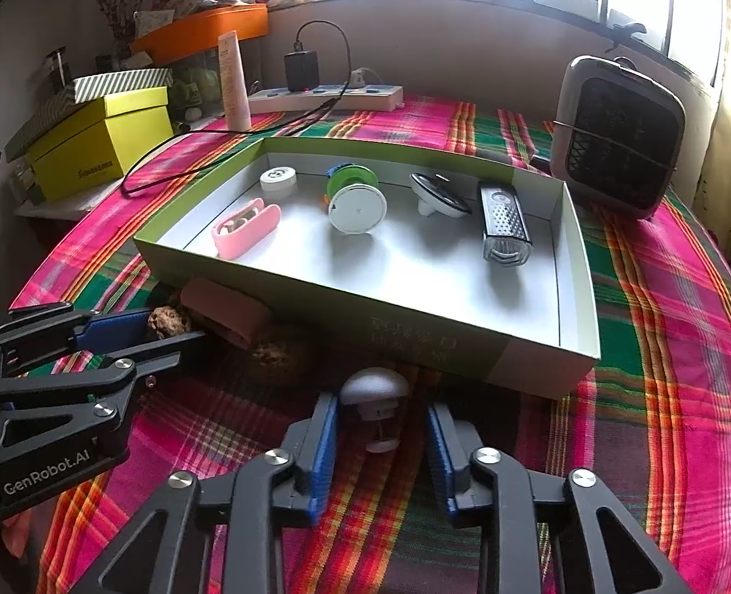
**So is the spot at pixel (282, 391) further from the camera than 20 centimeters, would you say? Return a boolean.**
false

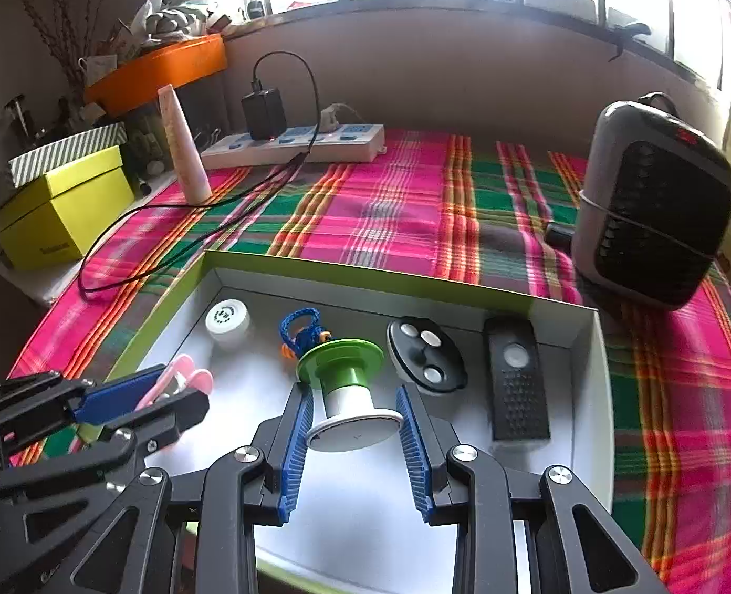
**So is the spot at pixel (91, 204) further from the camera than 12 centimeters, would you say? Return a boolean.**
true

